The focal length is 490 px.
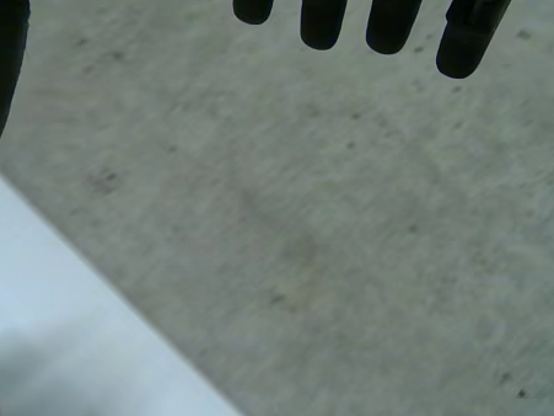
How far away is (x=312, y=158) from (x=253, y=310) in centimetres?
15.9

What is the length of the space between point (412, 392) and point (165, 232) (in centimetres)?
28.9

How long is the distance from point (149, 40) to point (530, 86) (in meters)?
0.361

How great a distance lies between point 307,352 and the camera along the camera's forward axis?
47.9 centimetres

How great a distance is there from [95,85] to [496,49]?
38.2 cm

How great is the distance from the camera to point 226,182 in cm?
46.9

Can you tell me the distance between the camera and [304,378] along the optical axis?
18.90 inches

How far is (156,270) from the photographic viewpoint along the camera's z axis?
1.551ft

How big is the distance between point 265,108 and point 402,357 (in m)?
0.275

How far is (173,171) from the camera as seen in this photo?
46.8cm

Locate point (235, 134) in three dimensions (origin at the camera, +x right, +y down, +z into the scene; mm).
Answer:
(-41, -70, 467)

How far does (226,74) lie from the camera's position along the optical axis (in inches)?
18.28

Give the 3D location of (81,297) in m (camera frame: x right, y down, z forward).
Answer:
(-0.166, 0.076, 0.397)

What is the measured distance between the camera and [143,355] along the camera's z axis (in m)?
0.405

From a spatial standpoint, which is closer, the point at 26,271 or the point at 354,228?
the point at 26,271

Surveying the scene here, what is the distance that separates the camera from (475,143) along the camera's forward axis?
0.472 metres

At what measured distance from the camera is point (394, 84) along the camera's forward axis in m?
0.468

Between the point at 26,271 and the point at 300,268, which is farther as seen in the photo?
the point at 300,268

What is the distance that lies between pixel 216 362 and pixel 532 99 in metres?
0.391

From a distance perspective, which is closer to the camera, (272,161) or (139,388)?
(139,388)

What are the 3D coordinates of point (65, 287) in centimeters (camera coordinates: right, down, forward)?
(-17.7, 6.6, 39.0)
